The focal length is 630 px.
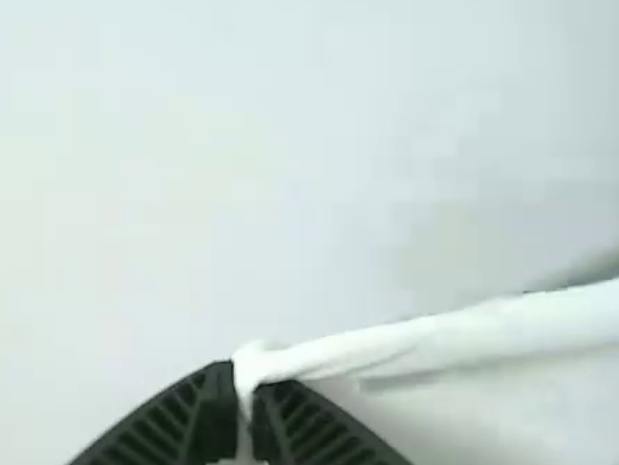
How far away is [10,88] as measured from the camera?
0.435m

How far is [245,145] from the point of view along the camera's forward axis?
0.484 metres

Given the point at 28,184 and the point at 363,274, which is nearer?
the point at 28,184

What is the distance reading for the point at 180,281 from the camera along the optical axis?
1.701ft

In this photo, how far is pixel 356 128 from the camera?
49.1 cm

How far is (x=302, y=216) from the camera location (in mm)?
512

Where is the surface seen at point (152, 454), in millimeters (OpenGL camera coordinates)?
(-25, -36, -98)

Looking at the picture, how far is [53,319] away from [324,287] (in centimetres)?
23.0

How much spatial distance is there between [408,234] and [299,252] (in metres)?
0.094

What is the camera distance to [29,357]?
51.9 cm

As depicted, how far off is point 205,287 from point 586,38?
13.84 inches

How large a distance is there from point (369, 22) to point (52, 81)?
0.749 feet

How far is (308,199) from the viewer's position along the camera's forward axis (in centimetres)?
50.8

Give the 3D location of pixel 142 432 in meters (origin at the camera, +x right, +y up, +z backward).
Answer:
(-0.029, -0.034, -0.105)

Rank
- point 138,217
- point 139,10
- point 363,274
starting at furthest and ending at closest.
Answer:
point 363,274 > point 138,217 > point 139,10

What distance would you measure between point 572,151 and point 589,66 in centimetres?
6.7

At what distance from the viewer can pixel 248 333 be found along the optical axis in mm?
551

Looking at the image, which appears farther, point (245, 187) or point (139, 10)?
point (245, 187)

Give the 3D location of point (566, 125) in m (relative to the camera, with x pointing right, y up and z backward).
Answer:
(0.205, 0.084, -0.521)

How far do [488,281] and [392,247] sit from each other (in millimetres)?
103

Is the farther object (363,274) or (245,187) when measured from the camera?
(363,274)

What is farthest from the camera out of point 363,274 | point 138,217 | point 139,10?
point 363,274

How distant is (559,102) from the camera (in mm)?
510
